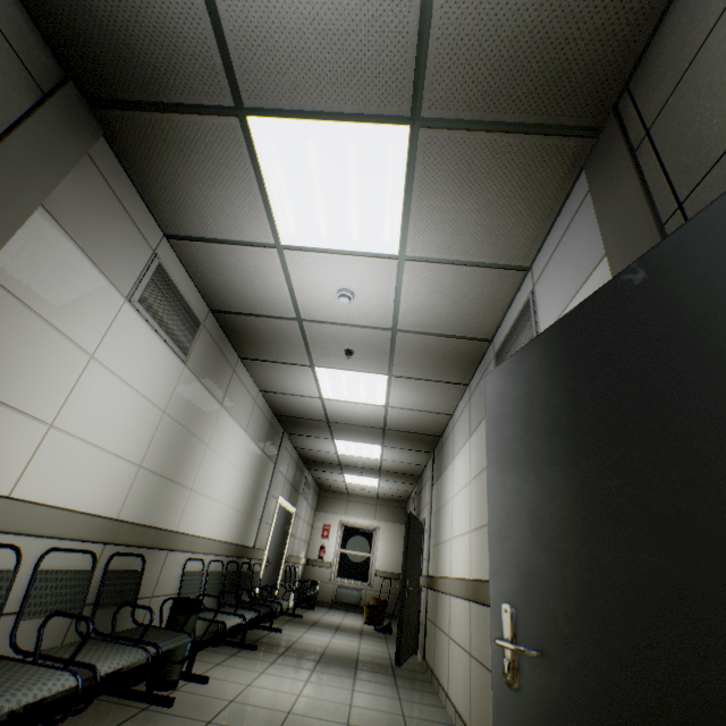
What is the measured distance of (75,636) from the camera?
2.61 metres

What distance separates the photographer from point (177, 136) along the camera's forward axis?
228 centimetres

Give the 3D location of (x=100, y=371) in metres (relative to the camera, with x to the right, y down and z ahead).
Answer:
(-1.85, 0.06, 2.56)

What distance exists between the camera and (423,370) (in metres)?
4.38

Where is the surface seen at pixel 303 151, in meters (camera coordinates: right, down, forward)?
(-0.37, -1.31, 2.25)

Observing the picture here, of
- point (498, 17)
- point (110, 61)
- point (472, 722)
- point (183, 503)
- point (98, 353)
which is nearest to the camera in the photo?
point (498, 17)

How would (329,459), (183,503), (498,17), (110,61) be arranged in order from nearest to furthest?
(498,17), (110,61), (183,503), (329,459)

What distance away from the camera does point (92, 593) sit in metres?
2.72

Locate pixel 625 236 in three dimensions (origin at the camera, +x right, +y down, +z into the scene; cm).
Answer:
(115, -55, 158)

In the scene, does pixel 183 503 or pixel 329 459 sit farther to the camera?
pixel 329 459

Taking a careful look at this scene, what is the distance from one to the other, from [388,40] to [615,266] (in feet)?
4.90

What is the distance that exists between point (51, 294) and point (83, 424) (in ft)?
2.92

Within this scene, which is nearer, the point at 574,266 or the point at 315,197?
the point at 574,266

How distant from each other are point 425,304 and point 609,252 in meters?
1.73

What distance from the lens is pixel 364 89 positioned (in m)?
1.91

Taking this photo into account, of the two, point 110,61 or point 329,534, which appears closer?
point 110,61

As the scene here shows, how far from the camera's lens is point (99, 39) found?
1883mm

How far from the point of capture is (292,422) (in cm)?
676

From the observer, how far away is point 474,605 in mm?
3254

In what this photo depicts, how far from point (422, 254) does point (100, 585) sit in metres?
3.48

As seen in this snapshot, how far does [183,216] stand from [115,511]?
93.5 inches

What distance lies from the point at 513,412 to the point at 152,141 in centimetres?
269

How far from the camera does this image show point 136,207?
8.91 feet
